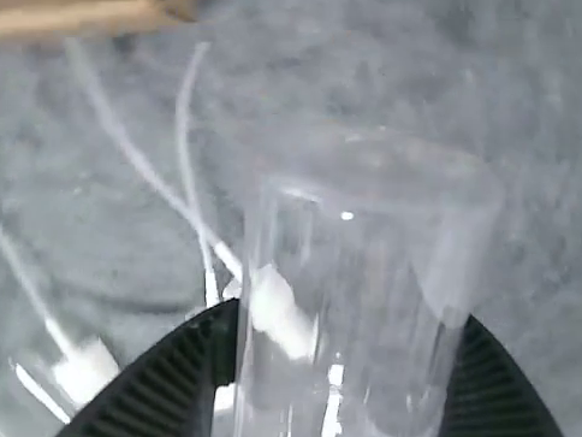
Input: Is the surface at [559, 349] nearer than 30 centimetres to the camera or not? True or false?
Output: true
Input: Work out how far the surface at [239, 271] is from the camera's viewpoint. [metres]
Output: The camera is 0.230 metres from the surface at [239, 271].
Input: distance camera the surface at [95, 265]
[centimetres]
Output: Roughly 23.4 centimetres.
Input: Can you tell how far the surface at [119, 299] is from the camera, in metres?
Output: Approximately 0.237 metres.
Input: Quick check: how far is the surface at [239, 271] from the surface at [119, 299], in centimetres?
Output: About 5.5 centimetres apart.
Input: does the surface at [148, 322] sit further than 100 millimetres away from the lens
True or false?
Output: true
